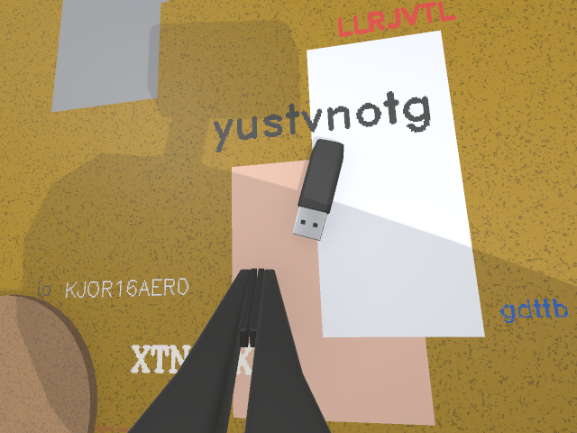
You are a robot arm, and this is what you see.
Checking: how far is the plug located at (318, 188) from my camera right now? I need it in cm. The depth is 12.1 cm.
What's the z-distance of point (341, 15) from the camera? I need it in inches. Close to 5.6 in.
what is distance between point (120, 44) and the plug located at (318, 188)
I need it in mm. They're about 140 mm apart.
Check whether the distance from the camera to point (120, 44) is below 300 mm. Yes
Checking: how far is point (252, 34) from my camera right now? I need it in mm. 147 mm from the camera.
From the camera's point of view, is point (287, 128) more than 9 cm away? Yes
